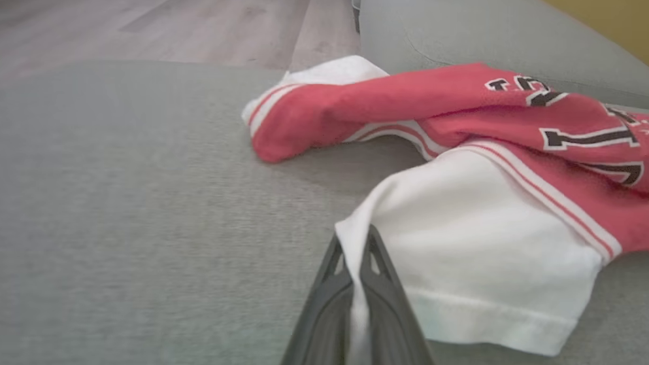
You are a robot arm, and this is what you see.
For this image, determine the depth of the spot at pixel 321,149. Measure in cm.
Answer: approx. 21.6 centimetres
What is the distance between the camera and the spot at pixel 276,32 (cm)?
Answer: approx. 154.5 centimetres
I'm wondering how far the spot at pixel 321,149 is from the spot at pixel 87,51. Measure in cm.
Answer: approx. 138.1 centimetres
camera to the spot at pixel 31,235 distance pls
Measure in cm.
Answer: approx. 15.8 centimetres
